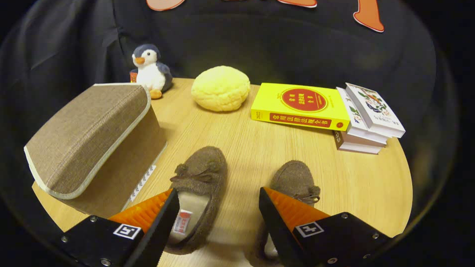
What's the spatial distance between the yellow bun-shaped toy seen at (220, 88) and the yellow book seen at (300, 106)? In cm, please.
about 21.8 centimeters
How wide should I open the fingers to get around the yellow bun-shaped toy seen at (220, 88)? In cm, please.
about 15.7 centimeters
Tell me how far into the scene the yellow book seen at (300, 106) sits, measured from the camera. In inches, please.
about 15.5 inches
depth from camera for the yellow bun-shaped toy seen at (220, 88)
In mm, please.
about 426 millimeters
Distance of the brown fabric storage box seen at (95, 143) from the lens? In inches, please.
about 7.1 inches
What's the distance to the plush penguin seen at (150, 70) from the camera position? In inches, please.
about 20.5 inches
